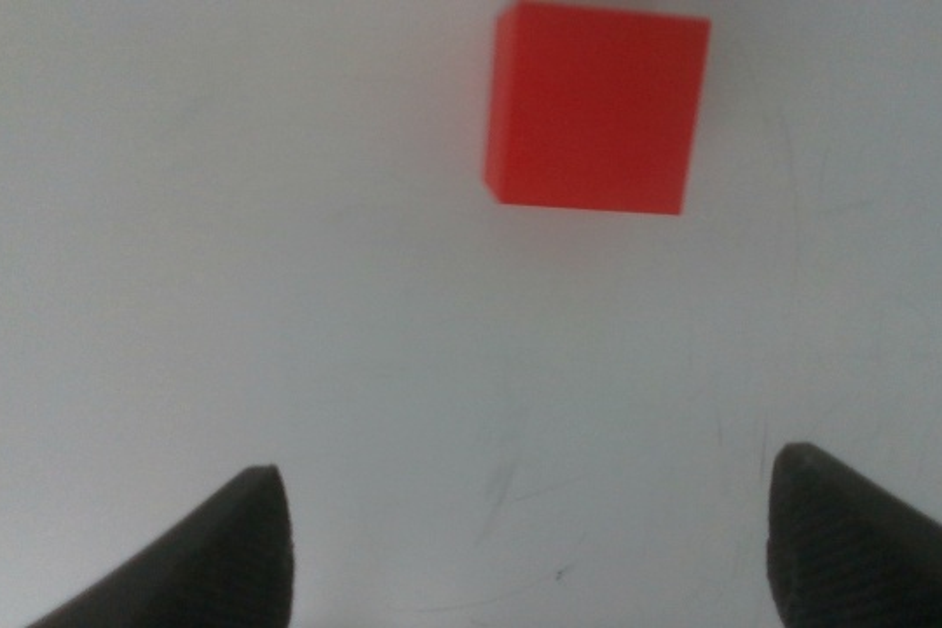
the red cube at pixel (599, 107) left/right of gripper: right
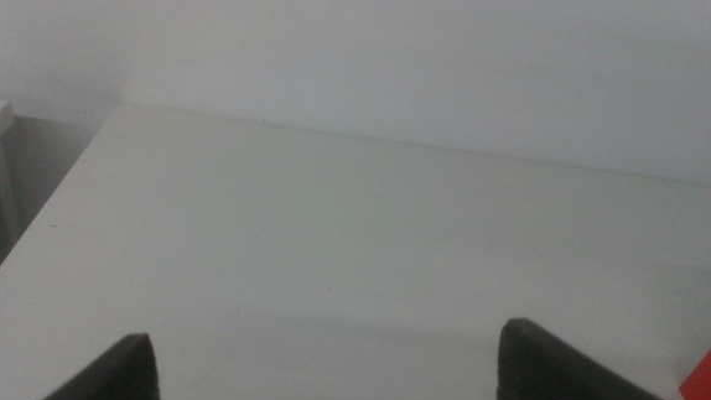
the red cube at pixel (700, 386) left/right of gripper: right
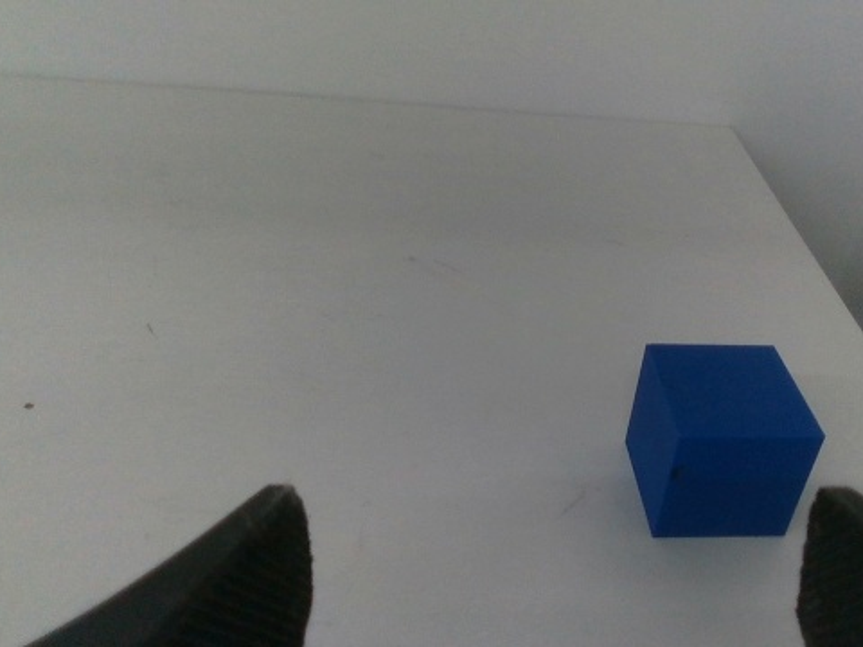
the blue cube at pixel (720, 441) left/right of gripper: right
